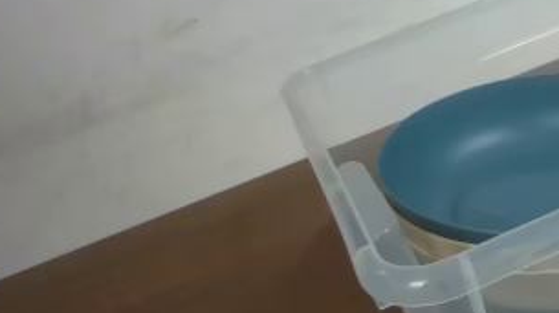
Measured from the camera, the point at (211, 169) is 63.9 cm away.
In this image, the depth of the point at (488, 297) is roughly 18.1 cm.
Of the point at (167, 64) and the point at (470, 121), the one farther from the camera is the point at (167, 64).
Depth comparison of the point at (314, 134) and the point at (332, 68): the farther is the point at (332, 68).
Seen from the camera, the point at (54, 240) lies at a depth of 65.6 cm.
